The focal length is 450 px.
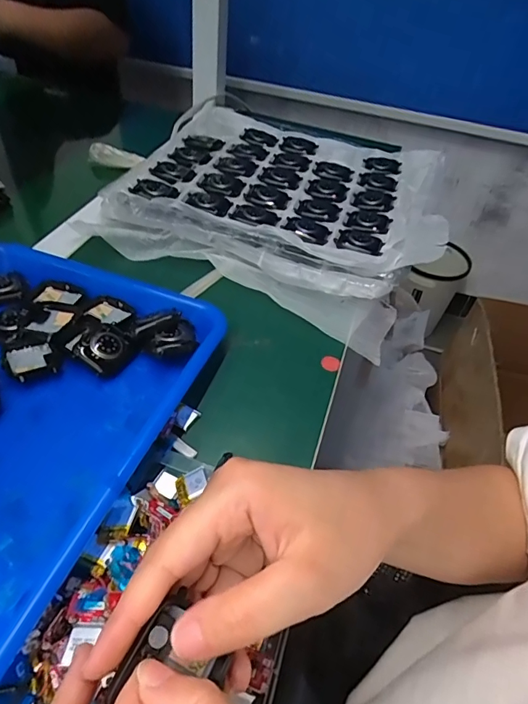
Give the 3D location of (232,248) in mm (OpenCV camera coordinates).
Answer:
(-31, -104, 459)

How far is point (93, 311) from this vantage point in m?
0.396

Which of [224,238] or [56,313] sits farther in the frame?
[224,238]

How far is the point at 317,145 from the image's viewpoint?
557 millimetres

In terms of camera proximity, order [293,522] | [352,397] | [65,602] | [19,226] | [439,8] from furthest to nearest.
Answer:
[19,226] → [352,397] → [439,8] → [65,602] → [293,522]

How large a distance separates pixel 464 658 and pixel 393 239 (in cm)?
33.7

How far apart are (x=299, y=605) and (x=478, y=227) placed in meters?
1.132

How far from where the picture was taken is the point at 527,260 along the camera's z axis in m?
1.138

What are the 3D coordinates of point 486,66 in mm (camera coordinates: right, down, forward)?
(251, -322, 512)

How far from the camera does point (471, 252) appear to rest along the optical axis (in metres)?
1.158

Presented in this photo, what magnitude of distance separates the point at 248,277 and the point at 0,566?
30.8cm

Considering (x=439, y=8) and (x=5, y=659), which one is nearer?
(x=5, y=659)

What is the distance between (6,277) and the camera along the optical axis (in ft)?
1.310

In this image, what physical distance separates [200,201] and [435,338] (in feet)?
3.203

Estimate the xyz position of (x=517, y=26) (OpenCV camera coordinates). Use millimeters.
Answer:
(235, -301, 421)

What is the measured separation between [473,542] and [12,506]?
0.900 feet

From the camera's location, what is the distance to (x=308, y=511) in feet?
0.599

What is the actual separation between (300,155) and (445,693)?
0.513m

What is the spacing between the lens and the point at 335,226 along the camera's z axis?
17.98 inches

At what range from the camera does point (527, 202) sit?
1004 millimetres

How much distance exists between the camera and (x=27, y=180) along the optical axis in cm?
91.4

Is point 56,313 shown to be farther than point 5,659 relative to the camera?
Yes

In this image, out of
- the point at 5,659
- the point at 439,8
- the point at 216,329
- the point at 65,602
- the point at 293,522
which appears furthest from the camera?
the point at 439,8
